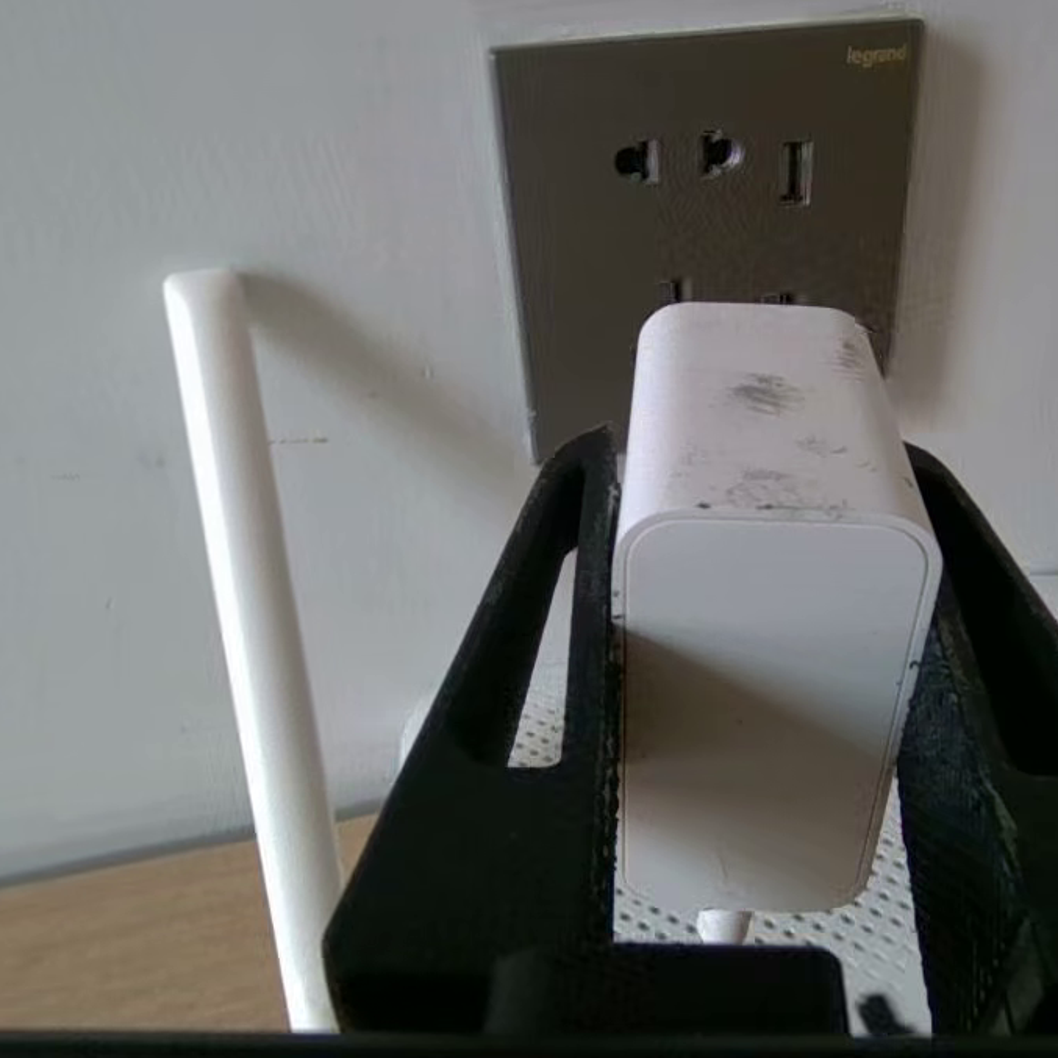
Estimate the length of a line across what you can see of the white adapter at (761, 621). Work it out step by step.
Physical size ≈ 2.9 cm
Opposite edges: (618, 621), (930, 621)
Size in pixels = 930 − 618 = 312 px
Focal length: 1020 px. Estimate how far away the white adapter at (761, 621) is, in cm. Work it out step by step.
Distance = focal length × physical size ÷ size in pixels = 1020 × 2.9 ÷ 312 = 9.5 cm
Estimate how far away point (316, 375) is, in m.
0.218
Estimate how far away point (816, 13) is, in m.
0.203
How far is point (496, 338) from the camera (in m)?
0.223
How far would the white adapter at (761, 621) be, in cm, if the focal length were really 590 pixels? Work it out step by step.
Distance = focal length × physical size ÷ size in pixels = 590 × 2.9 ÷ 312 = 5.5 cm
